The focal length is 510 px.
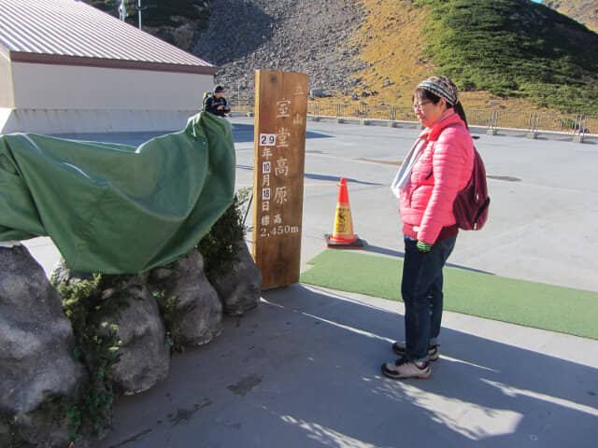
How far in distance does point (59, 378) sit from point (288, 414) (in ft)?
4.34

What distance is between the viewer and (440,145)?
10.2ft

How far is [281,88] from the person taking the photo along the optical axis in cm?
465

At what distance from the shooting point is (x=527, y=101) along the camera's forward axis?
4203 cm

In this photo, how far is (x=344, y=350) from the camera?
3926 mm

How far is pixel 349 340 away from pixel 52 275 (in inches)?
89.0

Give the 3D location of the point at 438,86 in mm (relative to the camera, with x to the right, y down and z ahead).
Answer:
(871, -860, 3160)

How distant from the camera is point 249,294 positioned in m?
4.40

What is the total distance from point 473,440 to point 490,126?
29.8 metres

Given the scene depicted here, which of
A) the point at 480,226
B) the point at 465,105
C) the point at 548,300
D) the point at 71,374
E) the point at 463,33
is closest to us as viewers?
the point at 71,374

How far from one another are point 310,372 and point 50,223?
1968mm

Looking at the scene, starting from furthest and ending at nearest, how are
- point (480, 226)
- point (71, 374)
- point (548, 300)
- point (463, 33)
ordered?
point (463, 33)
point (548, 300)
point (480, 226)
point (71, 374)

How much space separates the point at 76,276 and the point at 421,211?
2280 mm

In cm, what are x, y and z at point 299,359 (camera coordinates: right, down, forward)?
(0, 101, 375)

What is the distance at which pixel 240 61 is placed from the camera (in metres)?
64.2

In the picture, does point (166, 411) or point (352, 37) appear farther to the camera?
point (352, 37)

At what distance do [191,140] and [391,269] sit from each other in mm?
3085

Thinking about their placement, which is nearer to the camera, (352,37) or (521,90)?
(521,90)

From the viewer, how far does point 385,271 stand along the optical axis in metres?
5.78

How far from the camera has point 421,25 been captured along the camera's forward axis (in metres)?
62.0

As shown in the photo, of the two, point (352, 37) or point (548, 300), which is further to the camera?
point (352, 37)

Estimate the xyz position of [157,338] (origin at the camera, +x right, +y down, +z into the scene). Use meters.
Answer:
(-0.92, 0.74, 3.28)

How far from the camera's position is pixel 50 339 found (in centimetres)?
262
